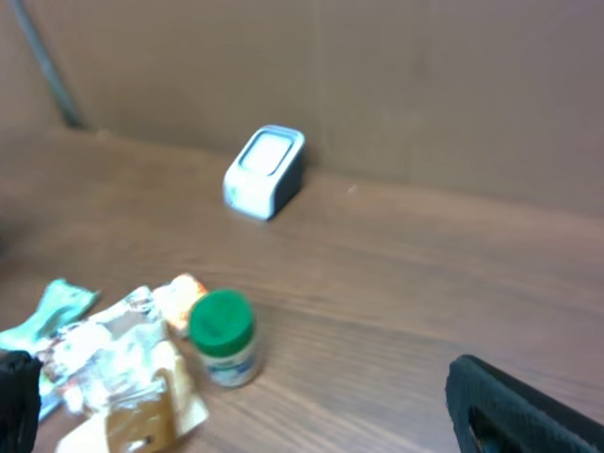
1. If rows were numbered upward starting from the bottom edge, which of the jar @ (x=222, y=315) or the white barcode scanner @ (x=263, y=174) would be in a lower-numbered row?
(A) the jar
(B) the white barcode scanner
(A)
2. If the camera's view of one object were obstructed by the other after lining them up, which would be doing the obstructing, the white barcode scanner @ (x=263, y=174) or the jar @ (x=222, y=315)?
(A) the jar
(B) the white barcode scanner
(A)
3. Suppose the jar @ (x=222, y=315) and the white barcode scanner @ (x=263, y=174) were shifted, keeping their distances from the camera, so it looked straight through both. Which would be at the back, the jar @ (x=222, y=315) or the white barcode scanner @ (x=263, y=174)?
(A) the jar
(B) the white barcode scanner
(B)
